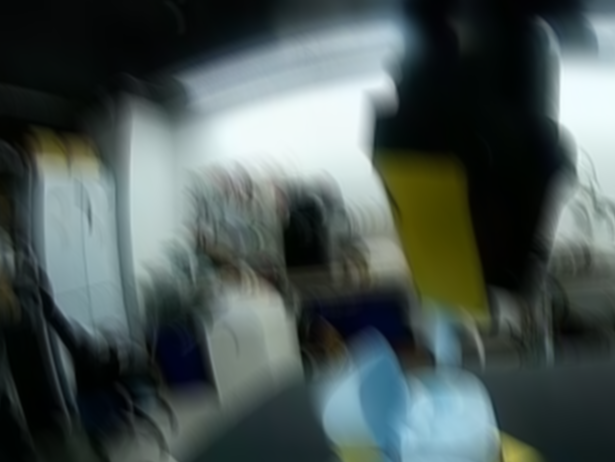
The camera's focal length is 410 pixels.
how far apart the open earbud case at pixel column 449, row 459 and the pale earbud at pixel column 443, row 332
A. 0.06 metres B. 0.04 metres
B. 0.04 metres
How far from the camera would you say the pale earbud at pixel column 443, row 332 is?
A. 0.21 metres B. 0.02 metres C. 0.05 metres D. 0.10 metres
D. 0.10 metres
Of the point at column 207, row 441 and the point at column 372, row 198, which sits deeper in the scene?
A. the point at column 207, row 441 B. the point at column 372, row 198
B. the point at column 372, row 198
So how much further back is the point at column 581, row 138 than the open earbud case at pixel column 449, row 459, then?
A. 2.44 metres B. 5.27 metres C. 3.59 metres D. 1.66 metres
A. 2.44 metres
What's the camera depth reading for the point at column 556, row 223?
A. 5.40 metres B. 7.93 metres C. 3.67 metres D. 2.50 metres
D. 2.50 metres
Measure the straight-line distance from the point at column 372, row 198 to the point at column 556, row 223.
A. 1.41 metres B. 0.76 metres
A. 1.41 metres
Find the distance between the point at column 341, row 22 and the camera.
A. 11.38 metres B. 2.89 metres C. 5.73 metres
B. 2.89 metres
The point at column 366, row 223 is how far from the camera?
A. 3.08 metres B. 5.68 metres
A. 3.08 metres
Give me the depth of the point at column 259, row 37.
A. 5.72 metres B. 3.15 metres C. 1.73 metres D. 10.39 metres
B. 3.15 metres
